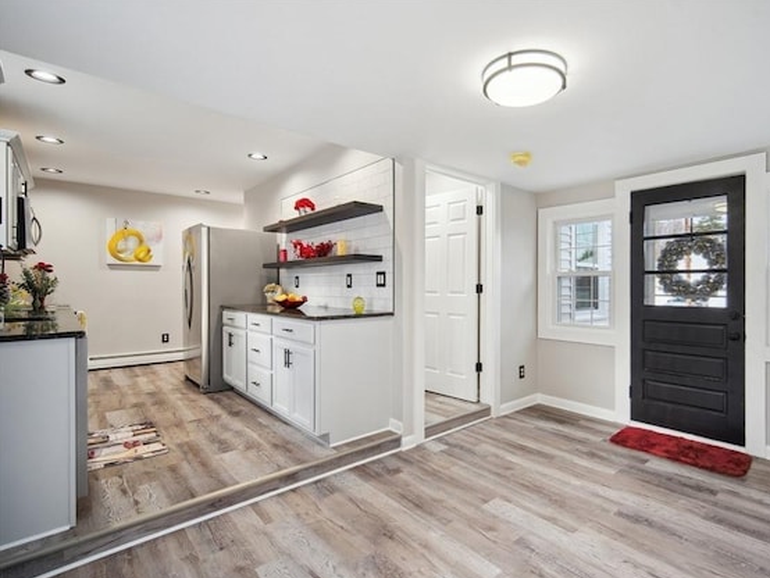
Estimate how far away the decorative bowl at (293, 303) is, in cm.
388.9
